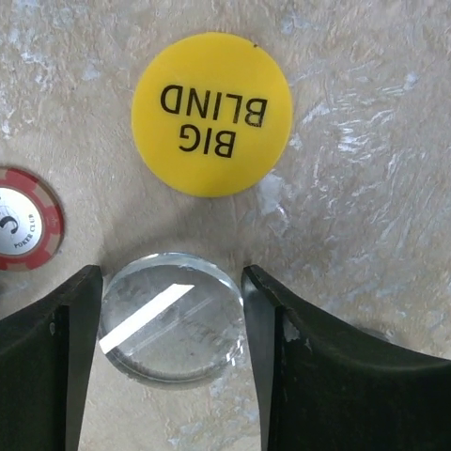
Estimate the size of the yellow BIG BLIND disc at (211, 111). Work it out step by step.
True span ≈ 5.0 cm
Opposite edges: (211, 32), (211, 196)
Apparent span = 196 − 32 = 164 px
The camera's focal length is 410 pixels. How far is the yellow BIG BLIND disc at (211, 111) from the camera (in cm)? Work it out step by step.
Distance from the camera = focal length × true span ÷ apparent span = 410 × 5.0 ÷ 164 = 12.5 cm
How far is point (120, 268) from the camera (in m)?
0.154
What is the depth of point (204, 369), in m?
0.166
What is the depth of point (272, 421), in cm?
10.4
